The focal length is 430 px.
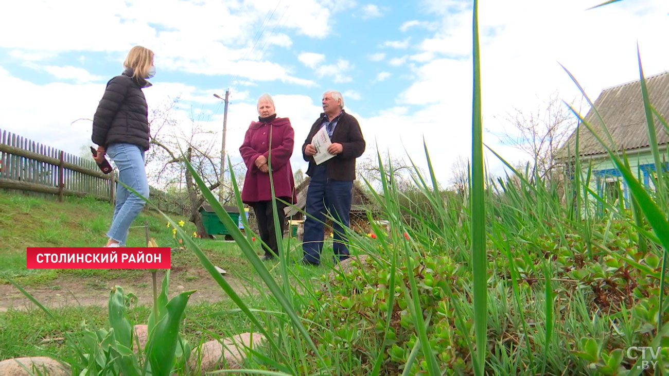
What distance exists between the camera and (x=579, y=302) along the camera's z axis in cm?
87

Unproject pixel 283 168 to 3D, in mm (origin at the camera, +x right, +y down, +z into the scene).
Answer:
(-613, -228, 5191)

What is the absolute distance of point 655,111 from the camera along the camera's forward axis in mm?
660

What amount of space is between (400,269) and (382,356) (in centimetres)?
46

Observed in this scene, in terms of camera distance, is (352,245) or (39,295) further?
(39,295)

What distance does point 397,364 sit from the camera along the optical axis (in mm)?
970

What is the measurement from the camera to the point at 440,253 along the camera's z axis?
1.36 metres

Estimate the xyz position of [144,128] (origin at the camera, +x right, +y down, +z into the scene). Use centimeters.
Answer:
(-198, -62, 452)

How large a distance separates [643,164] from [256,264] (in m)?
1.91

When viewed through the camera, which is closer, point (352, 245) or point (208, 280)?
point (352, 245)

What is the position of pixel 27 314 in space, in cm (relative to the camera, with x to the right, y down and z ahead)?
(-154, 63, 217)

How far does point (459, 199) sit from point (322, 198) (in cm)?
257

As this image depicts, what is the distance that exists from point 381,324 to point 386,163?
1033 mm

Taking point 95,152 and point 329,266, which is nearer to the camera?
point 329,266

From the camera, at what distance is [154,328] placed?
2.87 ft

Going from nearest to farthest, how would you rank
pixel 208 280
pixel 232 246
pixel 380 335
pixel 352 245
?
pixel 380 335 → pixel 352 245 → pixel 208 280 → pixel 232 246

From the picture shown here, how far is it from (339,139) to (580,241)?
358cm

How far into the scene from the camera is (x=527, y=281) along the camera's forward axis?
107 centimetres

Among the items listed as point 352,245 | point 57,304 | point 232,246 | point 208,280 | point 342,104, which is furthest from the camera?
point 232,246

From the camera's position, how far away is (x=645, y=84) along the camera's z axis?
0.56 metres

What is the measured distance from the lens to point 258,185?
204 inches

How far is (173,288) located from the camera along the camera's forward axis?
358 centimetres

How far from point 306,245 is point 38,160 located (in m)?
11.4
